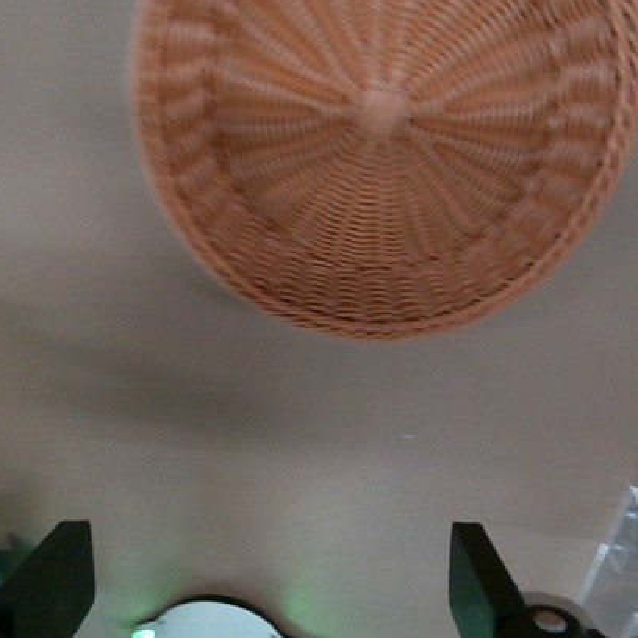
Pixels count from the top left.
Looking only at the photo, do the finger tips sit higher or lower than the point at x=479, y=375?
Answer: lower
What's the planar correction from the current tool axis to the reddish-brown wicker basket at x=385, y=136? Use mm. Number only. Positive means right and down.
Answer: [56, -143]
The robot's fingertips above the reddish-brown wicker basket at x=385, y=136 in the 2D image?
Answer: no
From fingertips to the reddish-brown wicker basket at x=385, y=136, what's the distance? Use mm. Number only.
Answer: 305
